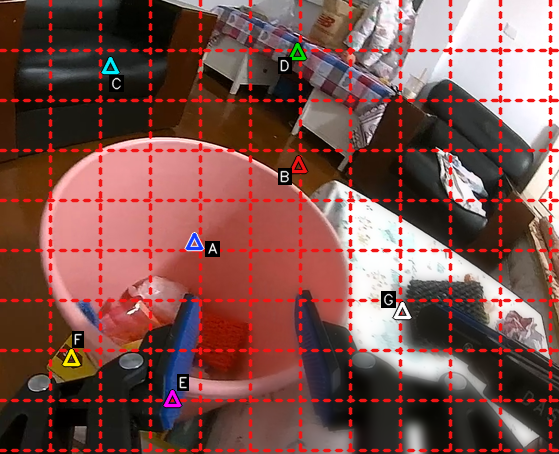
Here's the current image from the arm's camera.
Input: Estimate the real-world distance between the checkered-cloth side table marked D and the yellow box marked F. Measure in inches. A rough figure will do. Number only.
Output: 68
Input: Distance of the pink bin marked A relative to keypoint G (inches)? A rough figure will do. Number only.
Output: 9
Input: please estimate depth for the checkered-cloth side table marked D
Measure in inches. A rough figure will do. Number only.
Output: 62
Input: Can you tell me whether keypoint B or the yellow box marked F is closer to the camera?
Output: yellow box marked F
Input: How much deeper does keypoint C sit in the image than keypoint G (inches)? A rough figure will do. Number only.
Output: 20
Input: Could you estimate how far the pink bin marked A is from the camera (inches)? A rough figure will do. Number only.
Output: 14
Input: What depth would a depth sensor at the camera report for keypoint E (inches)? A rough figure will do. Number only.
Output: 3
